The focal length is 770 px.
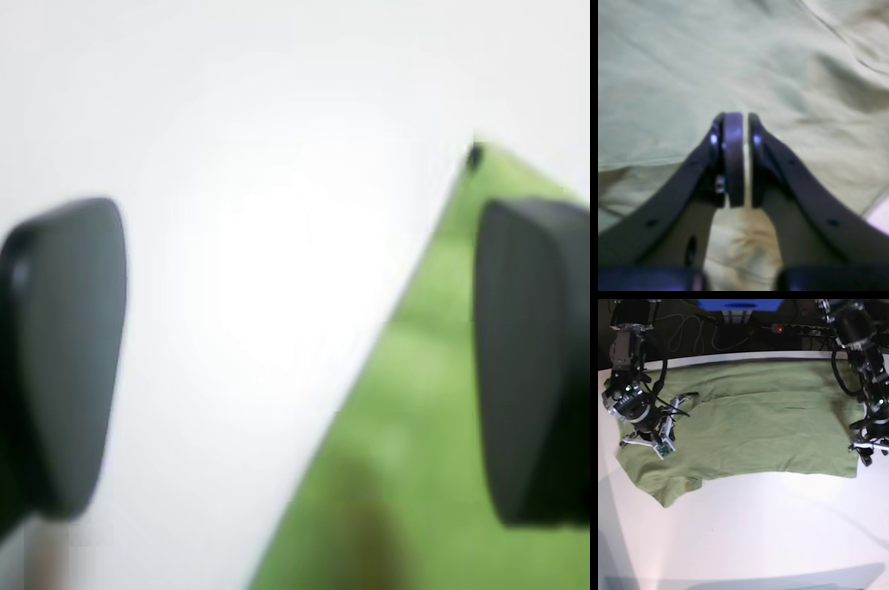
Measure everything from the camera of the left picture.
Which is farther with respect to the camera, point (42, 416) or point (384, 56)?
point (384, 56)

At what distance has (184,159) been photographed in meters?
0.20

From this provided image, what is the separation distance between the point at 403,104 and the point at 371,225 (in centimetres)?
3.9

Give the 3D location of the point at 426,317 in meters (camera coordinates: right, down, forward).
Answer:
(0.033, 0.005, 0.188)

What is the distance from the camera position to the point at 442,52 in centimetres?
22.0

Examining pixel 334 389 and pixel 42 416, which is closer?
pixel 42 416

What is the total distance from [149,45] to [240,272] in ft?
0.23

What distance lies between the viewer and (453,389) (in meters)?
0.18

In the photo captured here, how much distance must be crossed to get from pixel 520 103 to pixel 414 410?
98 mm

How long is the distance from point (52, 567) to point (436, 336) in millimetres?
101

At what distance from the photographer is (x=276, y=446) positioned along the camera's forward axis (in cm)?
17.8

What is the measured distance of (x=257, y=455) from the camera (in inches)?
6.94

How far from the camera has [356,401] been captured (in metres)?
0.18

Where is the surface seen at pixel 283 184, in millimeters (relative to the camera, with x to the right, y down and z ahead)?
(-3, -29, 201)

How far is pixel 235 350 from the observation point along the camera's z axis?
18.5 centimetres

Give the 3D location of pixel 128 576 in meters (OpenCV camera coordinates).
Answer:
(-0.036, 0.061, 0.165)

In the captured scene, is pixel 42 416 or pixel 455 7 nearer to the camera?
pixel 42 416

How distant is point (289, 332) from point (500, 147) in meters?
0.08

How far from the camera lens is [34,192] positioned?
191 millimetres

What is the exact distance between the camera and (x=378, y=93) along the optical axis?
0.701ft

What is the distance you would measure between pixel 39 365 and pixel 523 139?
16.7 centimetres
